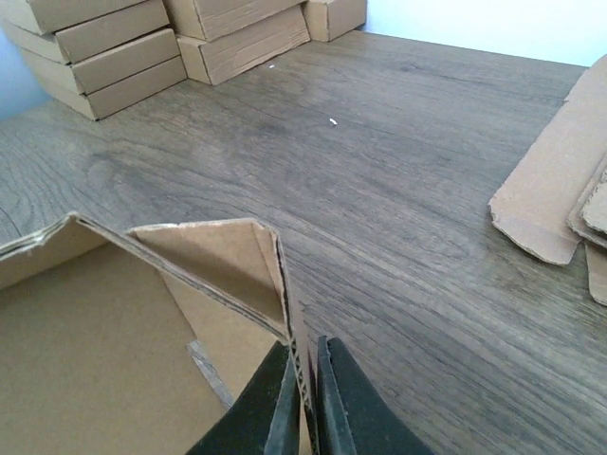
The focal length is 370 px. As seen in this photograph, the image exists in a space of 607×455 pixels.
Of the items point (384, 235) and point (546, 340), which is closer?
point (546, 340)

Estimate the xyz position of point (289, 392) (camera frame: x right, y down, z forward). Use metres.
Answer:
(-0.002, 0.031, 0.069)

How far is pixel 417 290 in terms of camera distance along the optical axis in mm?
224

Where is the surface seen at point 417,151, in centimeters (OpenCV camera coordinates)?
(10.2, -6.7, 32.6)

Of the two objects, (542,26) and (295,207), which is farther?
(542,26)

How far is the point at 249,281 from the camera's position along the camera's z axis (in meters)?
0.086

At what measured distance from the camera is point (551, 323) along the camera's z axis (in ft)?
0.652

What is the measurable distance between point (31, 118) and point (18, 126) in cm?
1.9

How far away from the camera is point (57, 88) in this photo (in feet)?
1.565

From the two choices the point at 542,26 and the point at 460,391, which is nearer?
the point at 460,391

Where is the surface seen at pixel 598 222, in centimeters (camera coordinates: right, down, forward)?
(18.0, -0.3, 22.1)

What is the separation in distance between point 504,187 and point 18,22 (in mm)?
535

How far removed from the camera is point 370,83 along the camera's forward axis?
0.430 m

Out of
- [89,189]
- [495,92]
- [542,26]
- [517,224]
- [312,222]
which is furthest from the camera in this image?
[542,26]

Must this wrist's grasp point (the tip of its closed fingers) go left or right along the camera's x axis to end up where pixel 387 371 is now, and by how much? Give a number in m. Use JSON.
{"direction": "right", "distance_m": 0.043}

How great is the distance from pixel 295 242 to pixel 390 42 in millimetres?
394

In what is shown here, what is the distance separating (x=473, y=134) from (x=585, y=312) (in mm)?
187

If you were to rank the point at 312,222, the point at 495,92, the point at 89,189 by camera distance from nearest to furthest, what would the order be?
1. the point at 312,222
2. the point at 89,189
3. the point at 495,92

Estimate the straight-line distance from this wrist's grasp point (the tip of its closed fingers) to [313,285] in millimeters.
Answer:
141

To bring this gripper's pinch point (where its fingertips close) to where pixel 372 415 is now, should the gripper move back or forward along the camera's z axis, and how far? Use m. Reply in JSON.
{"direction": "back", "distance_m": 0.037}

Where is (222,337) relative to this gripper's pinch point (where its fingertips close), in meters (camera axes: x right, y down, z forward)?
(-0.028, 0.002, 0.026)

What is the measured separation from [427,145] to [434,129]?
29 millimetres

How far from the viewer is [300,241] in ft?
0.870

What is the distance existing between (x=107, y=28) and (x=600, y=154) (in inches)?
19.58

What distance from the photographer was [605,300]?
19.1 cm

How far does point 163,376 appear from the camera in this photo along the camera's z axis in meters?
0.120

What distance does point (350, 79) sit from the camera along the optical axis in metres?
0.447
